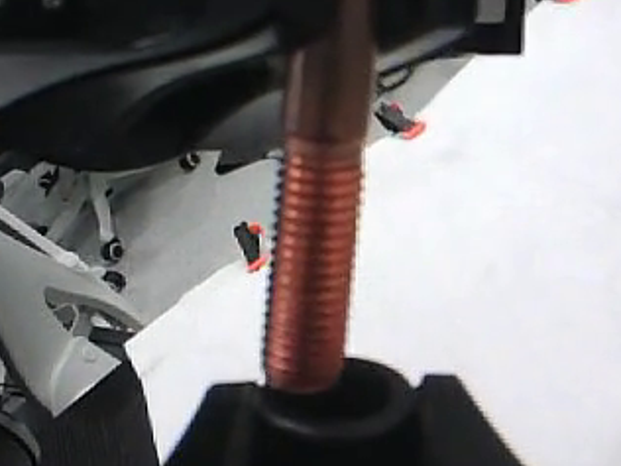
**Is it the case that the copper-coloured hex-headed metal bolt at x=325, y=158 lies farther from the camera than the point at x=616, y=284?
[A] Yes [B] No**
B

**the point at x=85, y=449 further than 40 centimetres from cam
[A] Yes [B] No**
A

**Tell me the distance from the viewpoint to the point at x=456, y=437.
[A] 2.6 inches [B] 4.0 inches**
B

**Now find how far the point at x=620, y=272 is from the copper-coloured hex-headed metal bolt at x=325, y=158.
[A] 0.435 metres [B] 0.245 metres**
A

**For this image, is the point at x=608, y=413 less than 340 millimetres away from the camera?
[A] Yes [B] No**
B

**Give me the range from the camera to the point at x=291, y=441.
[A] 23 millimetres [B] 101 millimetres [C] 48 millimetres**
B

